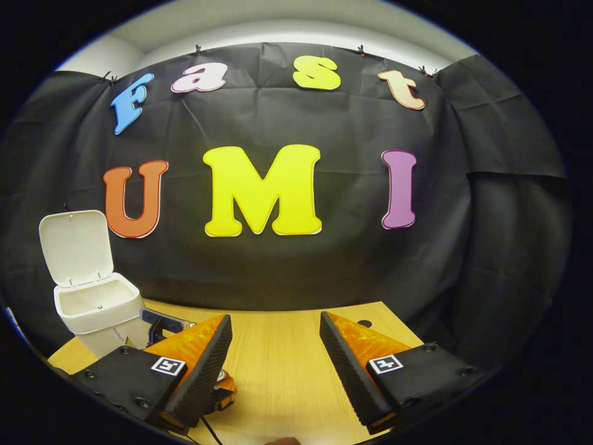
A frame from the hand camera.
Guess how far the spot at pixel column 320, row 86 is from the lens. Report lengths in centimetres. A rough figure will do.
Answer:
58 centimetres.
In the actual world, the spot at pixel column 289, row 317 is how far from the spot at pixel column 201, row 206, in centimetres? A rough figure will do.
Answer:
54 centimetres.
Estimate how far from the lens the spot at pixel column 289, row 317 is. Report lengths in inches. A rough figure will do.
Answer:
25 inches.
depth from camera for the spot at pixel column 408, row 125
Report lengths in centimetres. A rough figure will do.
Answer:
59 centimetres.
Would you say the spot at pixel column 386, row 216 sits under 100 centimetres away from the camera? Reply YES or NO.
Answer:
YES.
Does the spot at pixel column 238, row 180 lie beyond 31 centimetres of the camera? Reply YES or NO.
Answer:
YES.
